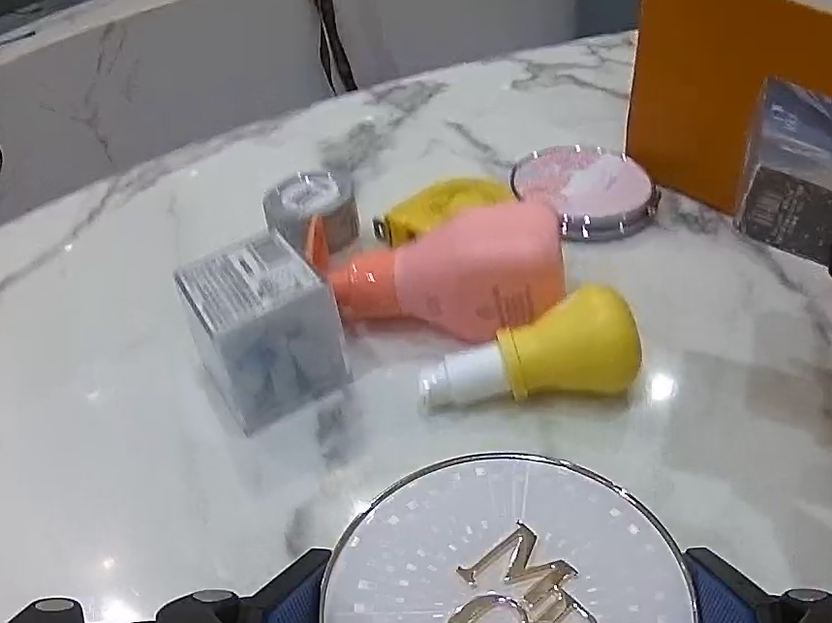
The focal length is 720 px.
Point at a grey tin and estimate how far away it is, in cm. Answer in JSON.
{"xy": [310, 205], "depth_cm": 28.9}
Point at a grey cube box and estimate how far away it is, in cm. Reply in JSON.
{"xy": [266, 331], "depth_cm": 22.7}
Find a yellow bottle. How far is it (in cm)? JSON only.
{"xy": [571, 350], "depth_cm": 23.9}
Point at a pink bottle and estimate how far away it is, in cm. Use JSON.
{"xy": [475, 273], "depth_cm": 25.2}
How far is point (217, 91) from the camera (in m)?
1.159
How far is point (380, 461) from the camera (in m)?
0.240
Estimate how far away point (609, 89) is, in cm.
44.7
